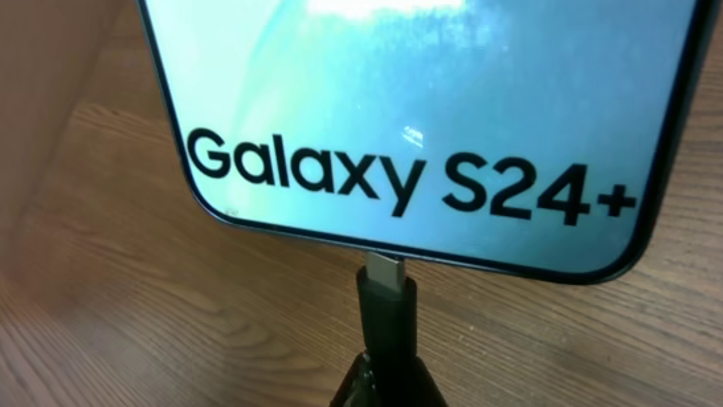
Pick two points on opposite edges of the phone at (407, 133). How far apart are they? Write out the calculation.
Real size ≈ 7.4 cm
Opposite edges: (174, 133), (679, 133)
Apparent size = 679 - 174 = 505 px
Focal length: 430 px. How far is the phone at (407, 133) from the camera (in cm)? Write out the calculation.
Distance = focal length · real size / apparent size = 430 · 7.4 / 505 = 6.3 cm
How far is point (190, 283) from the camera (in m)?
0.458
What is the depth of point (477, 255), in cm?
6.5
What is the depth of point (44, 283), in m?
0.580
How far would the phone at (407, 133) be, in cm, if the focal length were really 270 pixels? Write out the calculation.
Distance = focal length · real size / apparent size = 270 · 7.4 / 505 = 4.0 cm
